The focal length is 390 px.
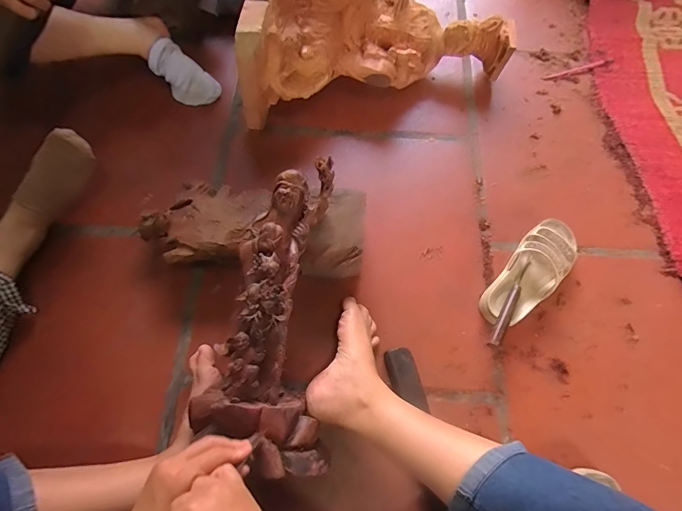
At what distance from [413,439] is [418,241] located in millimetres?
354

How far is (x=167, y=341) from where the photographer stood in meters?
0.657

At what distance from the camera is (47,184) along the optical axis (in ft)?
1.975

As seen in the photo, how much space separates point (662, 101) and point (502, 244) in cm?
52.6

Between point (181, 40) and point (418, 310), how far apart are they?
76.4 cm

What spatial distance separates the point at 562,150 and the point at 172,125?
2.683 feet

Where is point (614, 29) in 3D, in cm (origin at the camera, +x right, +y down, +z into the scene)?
(64.9, -53.7, 91.7)

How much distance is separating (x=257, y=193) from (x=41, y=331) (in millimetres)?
413

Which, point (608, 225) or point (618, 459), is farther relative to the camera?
point (608, 225)

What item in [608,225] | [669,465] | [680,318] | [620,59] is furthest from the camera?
[620,59]

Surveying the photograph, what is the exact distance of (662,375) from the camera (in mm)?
618

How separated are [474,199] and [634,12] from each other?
0.680 m

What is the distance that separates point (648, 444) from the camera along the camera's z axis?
0.575 m

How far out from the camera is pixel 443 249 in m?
0.711

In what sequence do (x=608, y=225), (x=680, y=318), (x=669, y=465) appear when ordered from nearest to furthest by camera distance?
(x=669, y=465)
(x=680, y=318)
(x=608, y=225)

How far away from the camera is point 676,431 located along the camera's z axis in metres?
0.576

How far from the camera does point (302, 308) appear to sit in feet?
2.104

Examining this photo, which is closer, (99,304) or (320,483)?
(320,483)

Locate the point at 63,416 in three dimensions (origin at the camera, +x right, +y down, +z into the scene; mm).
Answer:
(-428, 248, 594)

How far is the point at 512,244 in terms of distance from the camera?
71.2 centimetres

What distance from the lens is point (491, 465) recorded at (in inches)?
16.65

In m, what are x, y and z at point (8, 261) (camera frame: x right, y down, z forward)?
(-0.545, 0.009, 0.630)
